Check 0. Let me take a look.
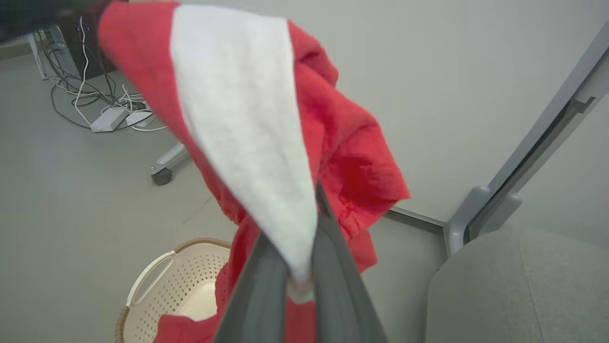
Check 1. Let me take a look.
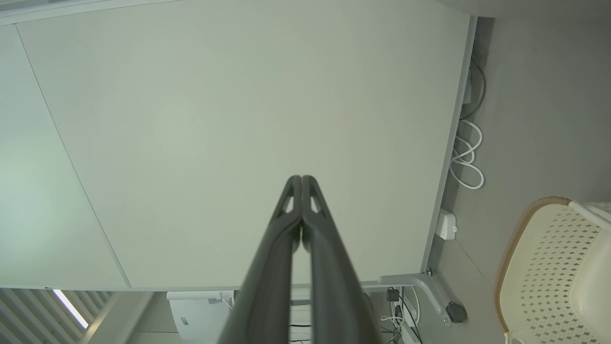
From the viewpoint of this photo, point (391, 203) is 76 centimeters away.
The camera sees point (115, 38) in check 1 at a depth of 55 centimeters.
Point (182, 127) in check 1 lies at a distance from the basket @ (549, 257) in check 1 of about 85 centimeters.
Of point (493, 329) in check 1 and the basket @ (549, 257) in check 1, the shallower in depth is the basket @ (549, 257) in check 1.
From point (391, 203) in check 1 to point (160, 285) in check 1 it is 94 centimeters.
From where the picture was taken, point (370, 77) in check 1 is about 60 centimeters away.
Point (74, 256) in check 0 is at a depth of 58 centimeters.
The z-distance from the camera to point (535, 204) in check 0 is 56 centimeters.
